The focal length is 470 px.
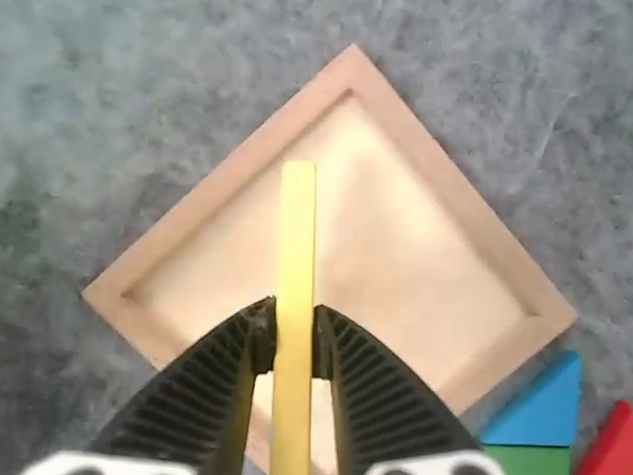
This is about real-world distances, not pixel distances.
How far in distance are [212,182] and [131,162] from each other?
2.9 centimetres

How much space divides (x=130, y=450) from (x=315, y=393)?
0.105 meters

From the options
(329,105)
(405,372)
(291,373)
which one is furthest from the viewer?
(329,105)

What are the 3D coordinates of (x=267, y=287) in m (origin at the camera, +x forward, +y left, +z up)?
(0.167, 0.017, -0.018)

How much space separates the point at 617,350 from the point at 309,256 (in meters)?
0.131

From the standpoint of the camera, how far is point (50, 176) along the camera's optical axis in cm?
16.1

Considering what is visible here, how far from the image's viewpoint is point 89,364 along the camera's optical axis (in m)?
0.169

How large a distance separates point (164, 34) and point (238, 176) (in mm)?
54

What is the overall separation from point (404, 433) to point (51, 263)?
13.5 cm

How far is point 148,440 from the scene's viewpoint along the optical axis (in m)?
0.079

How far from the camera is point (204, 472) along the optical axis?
74 mm

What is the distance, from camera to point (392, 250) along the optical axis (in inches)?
6.55

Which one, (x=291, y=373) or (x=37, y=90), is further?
(x=37, y=90)

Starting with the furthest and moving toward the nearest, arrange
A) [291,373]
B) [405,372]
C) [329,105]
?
[329,105] → [291,373] → [405,372]

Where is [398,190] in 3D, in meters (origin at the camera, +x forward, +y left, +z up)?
(0.165, -0.028, 0.016)

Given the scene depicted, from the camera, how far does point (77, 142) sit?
0.160 meters

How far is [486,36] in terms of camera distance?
15.9 cm

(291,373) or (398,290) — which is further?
(398,290)

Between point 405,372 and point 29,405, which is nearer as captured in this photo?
point 405,372

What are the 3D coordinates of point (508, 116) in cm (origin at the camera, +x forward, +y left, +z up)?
(16.3, -6.5, 4.1)

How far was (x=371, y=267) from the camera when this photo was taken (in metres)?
0.166

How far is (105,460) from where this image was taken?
0.073 m

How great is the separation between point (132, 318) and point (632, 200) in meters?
0.179
